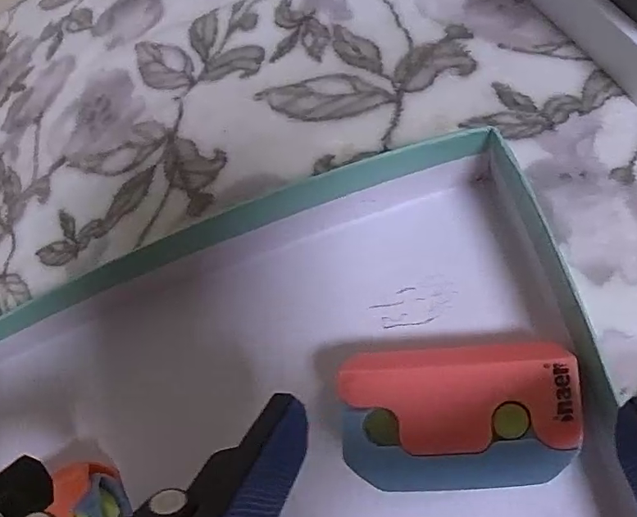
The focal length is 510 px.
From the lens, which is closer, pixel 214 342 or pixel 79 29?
pixel 214 342

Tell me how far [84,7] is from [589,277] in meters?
0.365

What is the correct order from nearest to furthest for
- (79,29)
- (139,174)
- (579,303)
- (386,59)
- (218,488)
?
(218,488), (579,303), (386,59), (139,174), (79,29)

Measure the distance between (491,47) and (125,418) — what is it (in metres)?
0.218

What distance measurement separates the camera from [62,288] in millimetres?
187

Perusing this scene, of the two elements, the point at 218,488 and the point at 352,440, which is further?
the point at 352,440

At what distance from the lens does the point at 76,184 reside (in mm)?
242

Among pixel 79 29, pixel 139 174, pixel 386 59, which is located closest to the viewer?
pixel 386 59

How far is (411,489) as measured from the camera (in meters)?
0.137

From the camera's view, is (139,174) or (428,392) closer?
(428,392)

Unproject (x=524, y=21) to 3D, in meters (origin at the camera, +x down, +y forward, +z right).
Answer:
(-0.108, 0.195, 0.086)

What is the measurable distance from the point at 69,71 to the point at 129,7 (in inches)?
2.16

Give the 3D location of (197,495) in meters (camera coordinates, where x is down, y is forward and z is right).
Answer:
(0.041, 0.083, -0.024)

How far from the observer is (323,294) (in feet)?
0.589

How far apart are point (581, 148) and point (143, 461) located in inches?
8.27

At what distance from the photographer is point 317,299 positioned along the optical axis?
18.0 cm

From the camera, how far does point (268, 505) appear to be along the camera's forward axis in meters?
0.093

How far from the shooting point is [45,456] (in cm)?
19.9

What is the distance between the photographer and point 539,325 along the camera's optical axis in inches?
5.94

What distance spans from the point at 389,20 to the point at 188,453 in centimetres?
20.3

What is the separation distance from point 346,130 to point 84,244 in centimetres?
13.7

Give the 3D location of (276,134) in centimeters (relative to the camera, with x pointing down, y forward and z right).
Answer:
(-5.2, 21.2, -1.9)

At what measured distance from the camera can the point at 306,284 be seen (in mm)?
183
